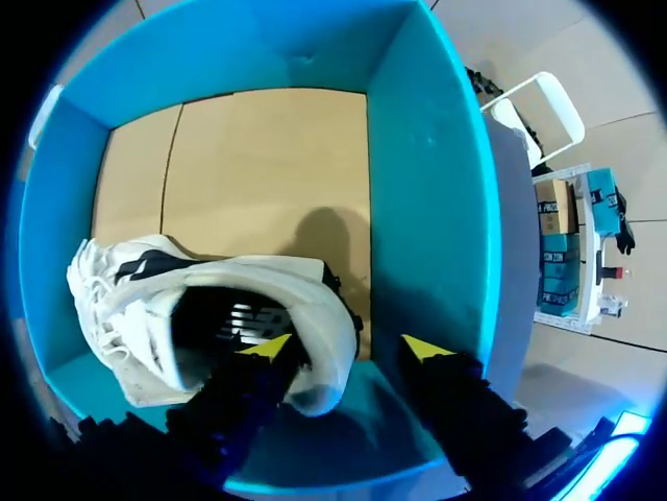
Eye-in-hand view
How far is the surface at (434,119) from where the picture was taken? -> Roughly 0.092 m from the viewpoint.
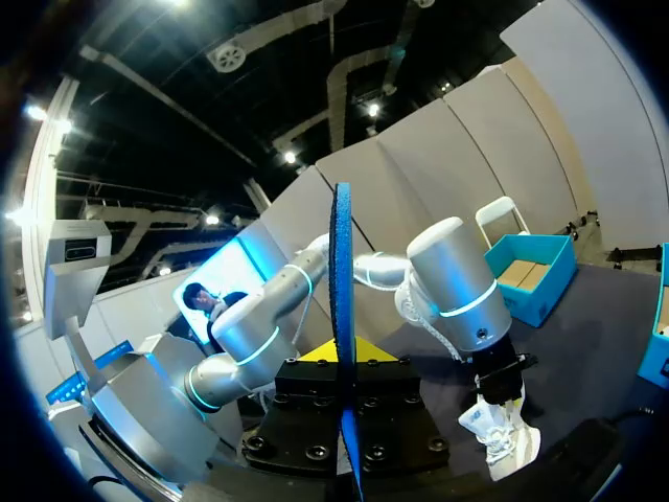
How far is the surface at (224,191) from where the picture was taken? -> Roughly 5.259 m from the viewpoint.
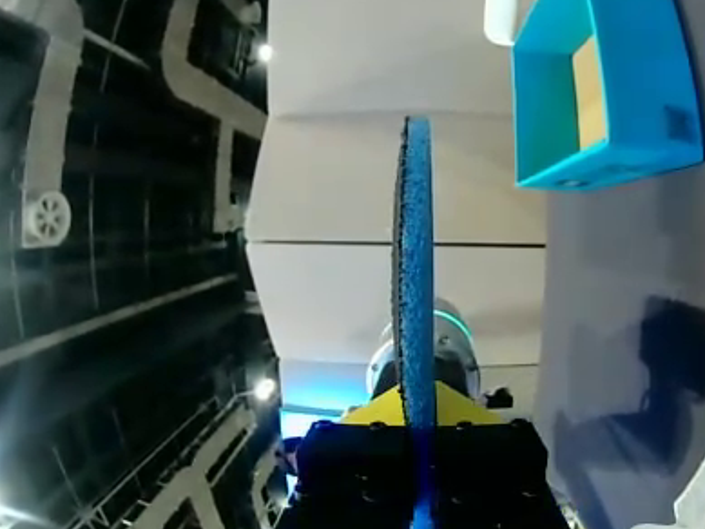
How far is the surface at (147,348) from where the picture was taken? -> Roughly 4.216 m from the viewpoint.
